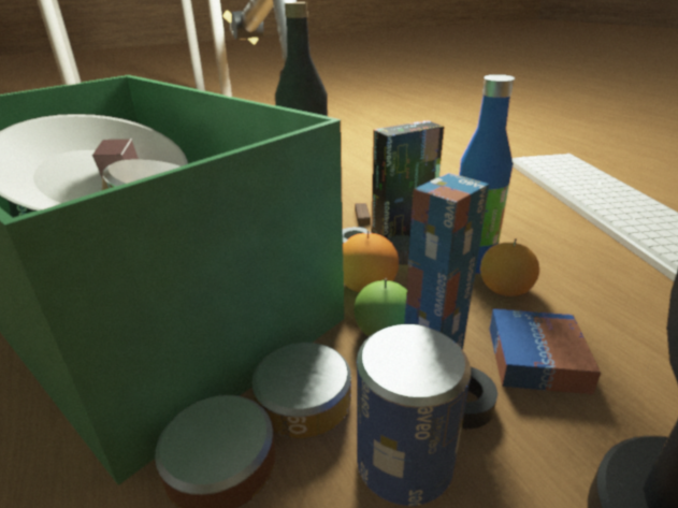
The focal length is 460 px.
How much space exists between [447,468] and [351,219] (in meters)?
0.46

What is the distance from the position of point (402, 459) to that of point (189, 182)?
0.753ft

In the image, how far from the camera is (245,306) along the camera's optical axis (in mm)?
386

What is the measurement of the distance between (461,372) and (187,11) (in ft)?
5.17

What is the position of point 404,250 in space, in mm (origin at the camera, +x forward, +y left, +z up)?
(597, -85, 4)

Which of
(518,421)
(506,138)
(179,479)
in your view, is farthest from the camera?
(506,138)

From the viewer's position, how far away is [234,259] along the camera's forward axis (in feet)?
1.18

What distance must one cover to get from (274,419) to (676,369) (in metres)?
0.27

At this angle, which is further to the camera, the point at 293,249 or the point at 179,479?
the point at 293,249

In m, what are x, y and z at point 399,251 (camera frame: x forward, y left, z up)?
(0.597, -0.078, 0.003)

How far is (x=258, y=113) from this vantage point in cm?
46.3

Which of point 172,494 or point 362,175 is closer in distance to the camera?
point 172,494

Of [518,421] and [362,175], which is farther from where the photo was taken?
[362,175]

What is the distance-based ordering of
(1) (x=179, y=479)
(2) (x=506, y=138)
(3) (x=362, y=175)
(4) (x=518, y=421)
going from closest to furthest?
(1) (x=179, y=479), (4) (x=518, y=421), (2) (x=506, y=138), (3) (x=362, y=175)

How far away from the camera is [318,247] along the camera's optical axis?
0.43 meters

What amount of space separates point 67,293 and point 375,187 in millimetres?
435

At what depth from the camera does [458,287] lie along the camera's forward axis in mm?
385

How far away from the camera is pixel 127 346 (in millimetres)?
312

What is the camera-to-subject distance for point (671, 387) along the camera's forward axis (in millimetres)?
419

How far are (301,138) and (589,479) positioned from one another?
34.1 cm

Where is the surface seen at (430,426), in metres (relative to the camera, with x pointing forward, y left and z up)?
(0.282, -0.056, -0.106)

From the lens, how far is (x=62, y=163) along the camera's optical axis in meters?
0.47

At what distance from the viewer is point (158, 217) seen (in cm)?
29.8
